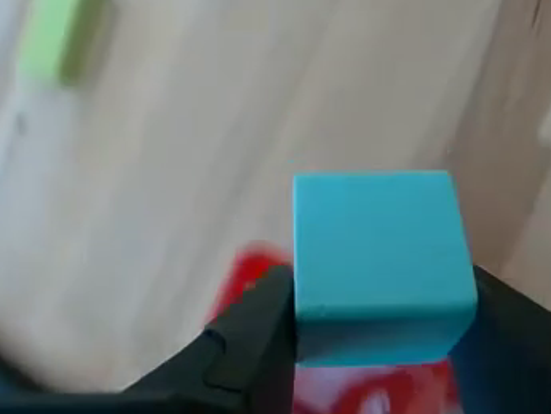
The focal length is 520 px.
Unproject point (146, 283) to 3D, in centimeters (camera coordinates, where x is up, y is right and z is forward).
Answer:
(-3.9, -6.6, 27.3)

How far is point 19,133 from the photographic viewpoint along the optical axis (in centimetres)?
30.6

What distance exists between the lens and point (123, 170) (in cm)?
28.1

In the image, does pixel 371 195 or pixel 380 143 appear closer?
pixel 371 195

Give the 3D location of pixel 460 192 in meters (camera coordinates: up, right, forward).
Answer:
(0.006, 0.082, 0.223)

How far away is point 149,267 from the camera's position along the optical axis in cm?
27.3

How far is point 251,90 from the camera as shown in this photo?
0.260m

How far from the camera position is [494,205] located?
217mm

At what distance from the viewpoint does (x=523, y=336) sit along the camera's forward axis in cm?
7.0

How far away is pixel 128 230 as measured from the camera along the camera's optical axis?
278 millimetres

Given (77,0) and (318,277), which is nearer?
(318,277)

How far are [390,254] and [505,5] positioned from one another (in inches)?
7.27

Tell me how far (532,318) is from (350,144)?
172 mm

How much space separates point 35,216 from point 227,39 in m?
0.145

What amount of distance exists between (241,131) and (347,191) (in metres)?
0.170

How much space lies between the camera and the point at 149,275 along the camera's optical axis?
0.272 m

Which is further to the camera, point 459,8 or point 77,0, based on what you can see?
point 77,0

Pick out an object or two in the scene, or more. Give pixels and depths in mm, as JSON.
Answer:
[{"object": "teal cube", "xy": [382, 262], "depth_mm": 87}]
